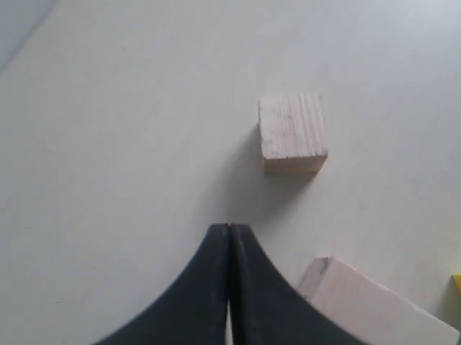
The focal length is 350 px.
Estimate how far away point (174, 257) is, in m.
0.303
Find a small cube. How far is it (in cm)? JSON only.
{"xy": [292, 123], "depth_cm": 27.7}
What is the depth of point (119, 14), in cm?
37.5
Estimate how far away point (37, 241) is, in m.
0.314
